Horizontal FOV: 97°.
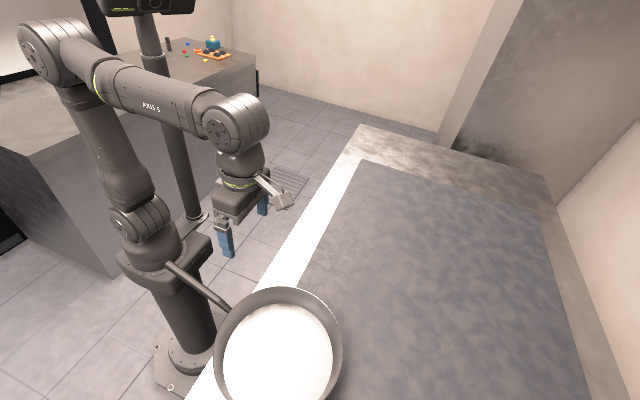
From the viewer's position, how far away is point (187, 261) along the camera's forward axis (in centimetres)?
90.0

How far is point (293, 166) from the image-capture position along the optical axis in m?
2.77

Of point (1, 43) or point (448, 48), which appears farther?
point (448, 48)

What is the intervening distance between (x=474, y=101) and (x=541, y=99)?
28.7 cm

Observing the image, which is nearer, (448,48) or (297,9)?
(448,48)

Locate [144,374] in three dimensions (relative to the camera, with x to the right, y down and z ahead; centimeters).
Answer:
(-85.6, 85.1, 137.4)

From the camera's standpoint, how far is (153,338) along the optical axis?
58.87 inches

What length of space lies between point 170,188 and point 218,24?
2711 millimetres

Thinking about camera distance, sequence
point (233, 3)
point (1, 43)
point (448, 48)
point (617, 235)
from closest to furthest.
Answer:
point (617, 235) → point (1, 43) → point (448, 48) → point (233, 3)

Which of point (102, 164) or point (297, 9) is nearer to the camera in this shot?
point (102, 164)

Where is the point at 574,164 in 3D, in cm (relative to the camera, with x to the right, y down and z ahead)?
(133.8, -18.7, 148.1)

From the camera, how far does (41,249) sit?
179.8 cm

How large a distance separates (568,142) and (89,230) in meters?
2.49

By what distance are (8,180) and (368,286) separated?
1.73 m

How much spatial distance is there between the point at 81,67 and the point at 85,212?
1246mm

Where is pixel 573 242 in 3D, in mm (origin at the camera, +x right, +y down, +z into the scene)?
(1270, 213, 1411)

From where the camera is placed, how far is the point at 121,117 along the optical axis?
1.41 metres

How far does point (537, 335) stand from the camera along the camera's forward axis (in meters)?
0.77

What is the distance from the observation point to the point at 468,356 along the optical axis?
709mm

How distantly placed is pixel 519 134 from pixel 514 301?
1031 millimetres

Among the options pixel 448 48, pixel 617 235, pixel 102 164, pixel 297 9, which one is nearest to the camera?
pixel 102 164

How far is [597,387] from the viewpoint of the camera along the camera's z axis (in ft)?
2.28

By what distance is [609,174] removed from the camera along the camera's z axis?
133.4 centimetres
